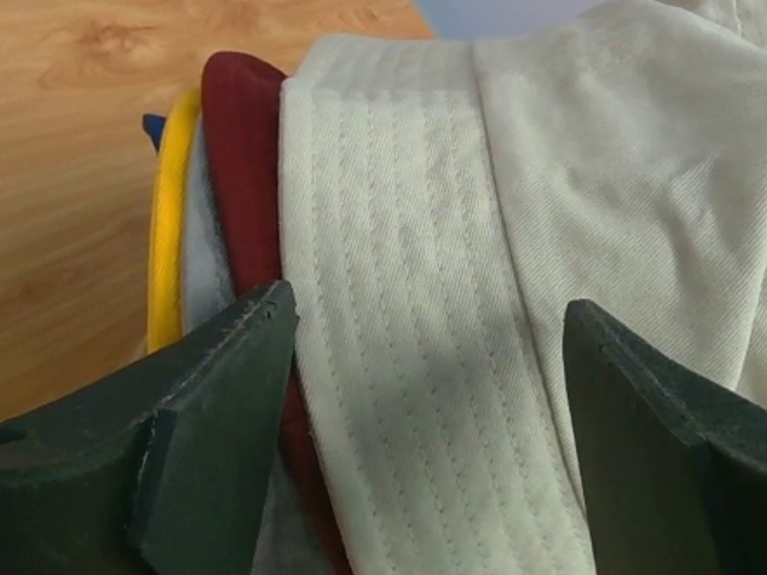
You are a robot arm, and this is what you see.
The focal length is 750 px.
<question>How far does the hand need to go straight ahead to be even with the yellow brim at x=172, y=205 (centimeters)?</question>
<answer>2</answer>
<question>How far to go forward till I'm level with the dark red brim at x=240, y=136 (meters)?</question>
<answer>0.04</answer>
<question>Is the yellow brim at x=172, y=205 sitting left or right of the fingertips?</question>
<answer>left</answer>
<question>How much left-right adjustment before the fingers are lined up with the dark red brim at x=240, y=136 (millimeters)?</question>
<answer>43 to the left</answer>
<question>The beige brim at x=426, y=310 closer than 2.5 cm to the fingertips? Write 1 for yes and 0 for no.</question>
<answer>1</answer>
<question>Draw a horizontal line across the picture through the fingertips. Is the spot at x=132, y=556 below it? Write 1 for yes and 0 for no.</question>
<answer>1</answer>
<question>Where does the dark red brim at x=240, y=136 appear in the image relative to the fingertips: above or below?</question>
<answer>above</answer>
